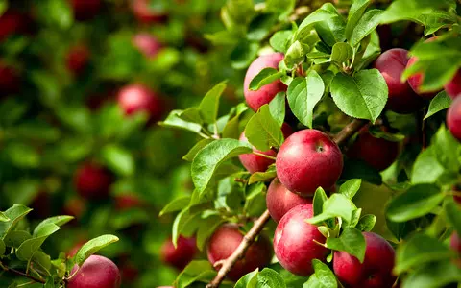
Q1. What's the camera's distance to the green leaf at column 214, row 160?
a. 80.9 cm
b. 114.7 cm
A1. b

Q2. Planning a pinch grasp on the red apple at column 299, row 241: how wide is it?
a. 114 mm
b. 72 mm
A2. b

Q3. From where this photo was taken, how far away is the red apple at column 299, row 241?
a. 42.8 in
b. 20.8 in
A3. a

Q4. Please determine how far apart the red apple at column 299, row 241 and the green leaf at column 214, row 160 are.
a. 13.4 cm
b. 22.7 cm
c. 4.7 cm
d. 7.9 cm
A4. a

